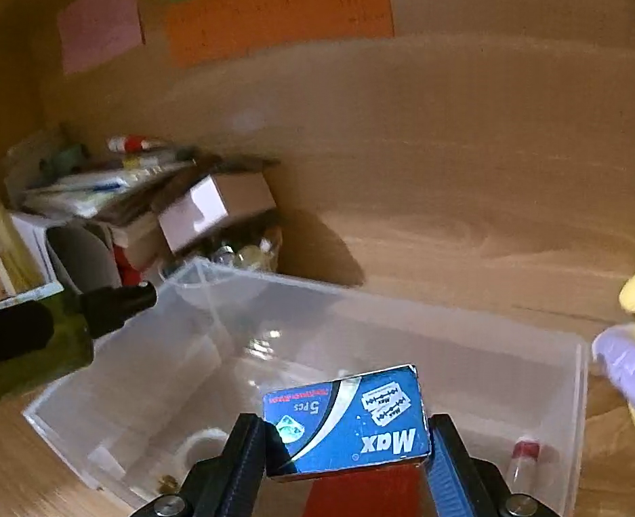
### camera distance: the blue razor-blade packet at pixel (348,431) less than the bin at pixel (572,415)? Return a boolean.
true

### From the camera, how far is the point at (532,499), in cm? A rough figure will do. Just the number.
7

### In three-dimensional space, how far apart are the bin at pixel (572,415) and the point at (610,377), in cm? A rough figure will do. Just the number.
6

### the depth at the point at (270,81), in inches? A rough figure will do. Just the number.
13

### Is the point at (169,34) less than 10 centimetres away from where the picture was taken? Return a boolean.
false

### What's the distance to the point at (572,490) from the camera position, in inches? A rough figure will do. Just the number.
4

